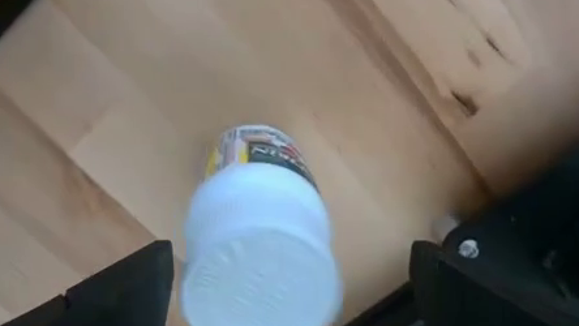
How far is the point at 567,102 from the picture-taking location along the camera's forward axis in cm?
20.0

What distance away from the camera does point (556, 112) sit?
201 mm

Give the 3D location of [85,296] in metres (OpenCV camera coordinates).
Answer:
(-0.035, 0.023, 0.069)

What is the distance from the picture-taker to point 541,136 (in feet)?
0.668

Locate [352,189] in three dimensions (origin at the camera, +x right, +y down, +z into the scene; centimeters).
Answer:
(2.9, 1.3, 20.3)

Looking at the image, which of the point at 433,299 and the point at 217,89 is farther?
the point at 217,89

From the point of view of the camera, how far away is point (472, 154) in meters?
0.203

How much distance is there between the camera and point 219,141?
18.3 centimetres

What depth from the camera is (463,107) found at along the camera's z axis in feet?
0.644

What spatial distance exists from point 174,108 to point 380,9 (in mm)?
96

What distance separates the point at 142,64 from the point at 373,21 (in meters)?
0.098

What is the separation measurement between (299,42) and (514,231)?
0.406 ft

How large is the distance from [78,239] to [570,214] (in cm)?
22.5

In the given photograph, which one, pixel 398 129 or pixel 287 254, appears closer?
pixel 287 254

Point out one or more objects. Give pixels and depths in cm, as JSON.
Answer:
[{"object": "end white bottle", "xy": [260, 257], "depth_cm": 10.2}]

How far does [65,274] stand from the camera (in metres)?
0.203

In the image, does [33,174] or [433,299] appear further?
[33,174]

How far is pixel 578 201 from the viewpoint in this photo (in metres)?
0.188
